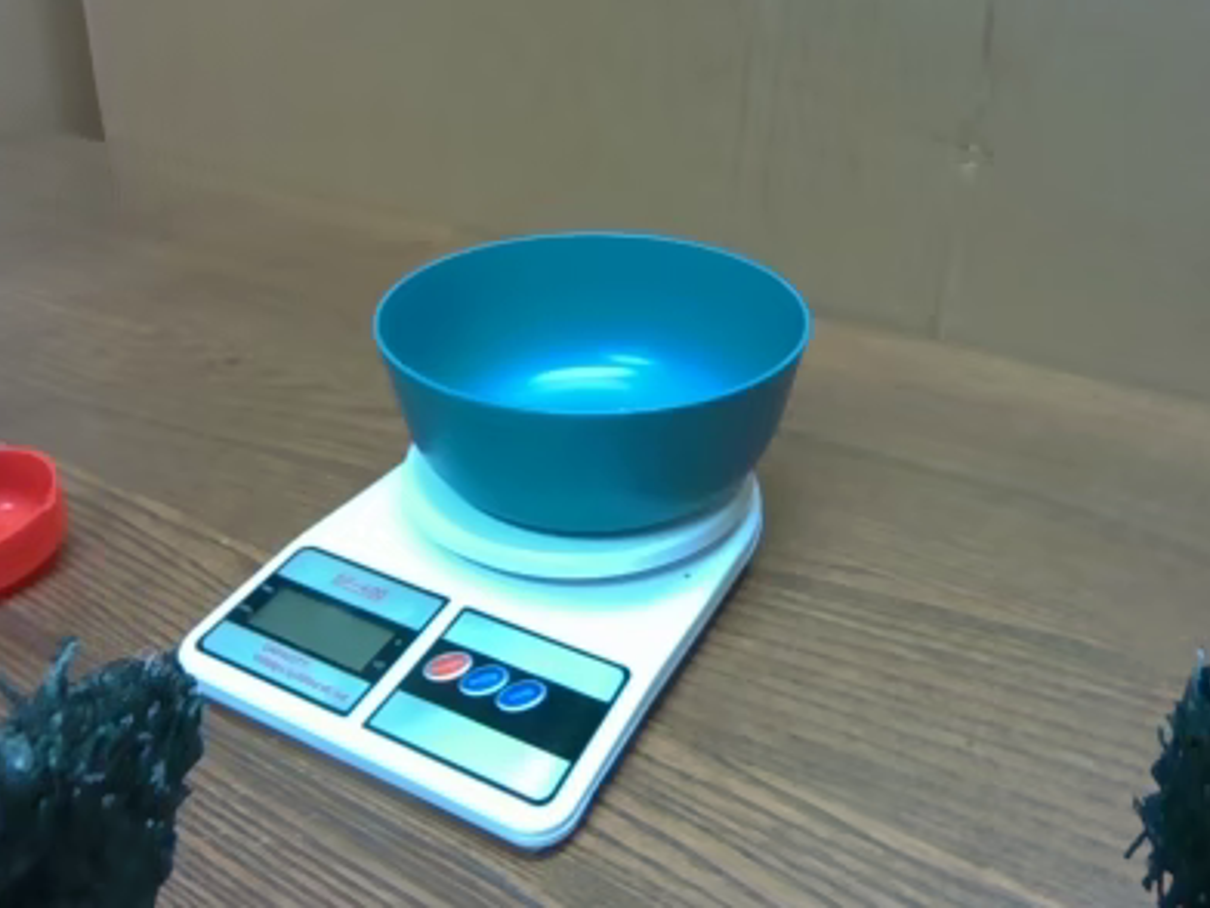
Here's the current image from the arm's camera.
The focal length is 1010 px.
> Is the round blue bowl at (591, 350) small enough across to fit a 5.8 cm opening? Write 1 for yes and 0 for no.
0
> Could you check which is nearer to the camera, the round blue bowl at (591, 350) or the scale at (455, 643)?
scale
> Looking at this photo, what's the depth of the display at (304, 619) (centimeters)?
34.6
